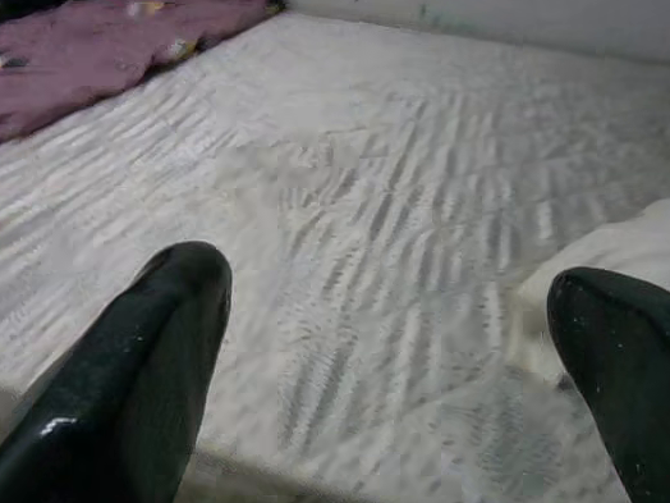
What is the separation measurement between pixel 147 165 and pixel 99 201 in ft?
0.326

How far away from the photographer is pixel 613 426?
80 millimetres

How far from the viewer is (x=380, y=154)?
77.3 cm

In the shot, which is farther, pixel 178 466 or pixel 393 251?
pixel 393 251

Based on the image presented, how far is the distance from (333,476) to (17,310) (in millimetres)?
326

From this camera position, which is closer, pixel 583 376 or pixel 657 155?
pixel 583 376

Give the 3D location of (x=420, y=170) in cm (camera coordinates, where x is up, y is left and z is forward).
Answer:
(11.5, -12.1, 73.3)

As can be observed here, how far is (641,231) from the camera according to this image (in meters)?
0.407

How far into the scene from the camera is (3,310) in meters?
0.481

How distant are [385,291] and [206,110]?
0.519m

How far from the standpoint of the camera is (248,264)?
21.45 inches

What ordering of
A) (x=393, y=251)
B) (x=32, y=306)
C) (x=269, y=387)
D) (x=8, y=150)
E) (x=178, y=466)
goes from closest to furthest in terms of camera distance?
(x=178, y=466) → (x=269, y=387) → (x=32, y=306) → (x=393, y=251) → (x=8, y=150)

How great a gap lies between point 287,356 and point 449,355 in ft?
0.466

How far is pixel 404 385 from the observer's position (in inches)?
16.72

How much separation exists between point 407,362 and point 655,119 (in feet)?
2.769

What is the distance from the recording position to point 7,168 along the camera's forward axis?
68.8 centimetres

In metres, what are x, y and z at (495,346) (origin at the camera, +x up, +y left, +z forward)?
(-0.086, -0.146, 0.465)

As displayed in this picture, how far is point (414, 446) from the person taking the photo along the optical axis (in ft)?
1.250

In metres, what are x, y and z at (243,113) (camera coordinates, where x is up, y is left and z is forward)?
(0.230, 0.152, 0.870)

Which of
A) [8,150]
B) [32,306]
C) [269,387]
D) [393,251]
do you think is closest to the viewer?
[269,387]

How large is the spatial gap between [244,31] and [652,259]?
3.823 ft

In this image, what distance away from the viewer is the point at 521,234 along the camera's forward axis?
0.616m

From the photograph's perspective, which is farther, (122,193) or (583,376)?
(122,193)
